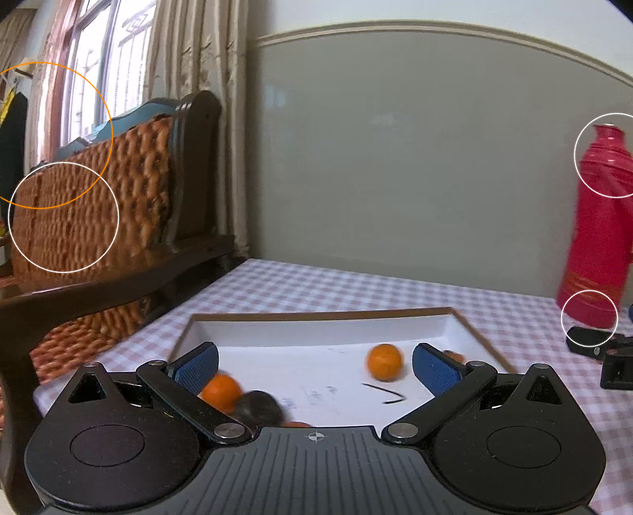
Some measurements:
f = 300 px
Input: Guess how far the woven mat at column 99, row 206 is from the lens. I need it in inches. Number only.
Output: 23.6
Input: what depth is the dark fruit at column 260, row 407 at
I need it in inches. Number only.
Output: 8.6
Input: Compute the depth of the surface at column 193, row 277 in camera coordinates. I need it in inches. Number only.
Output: 22.2
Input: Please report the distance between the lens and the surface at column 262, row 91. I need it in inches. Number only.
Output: 23.4
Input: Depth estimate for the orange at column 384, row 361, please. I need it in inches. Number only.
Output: 11.2
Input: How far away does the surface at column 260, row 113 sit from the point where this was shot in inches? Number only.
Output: 24.3
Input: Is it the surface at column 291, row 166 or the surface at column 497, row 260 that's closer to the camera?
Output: surface at column 497, row 260
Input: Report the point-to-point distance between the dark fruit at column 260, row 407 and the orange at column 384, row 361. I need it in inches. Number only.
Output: 5.3
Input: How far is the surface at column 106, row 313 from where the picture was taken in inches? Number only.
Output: 23.7
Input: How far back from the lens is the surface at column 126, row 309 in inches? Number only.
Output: 22.2
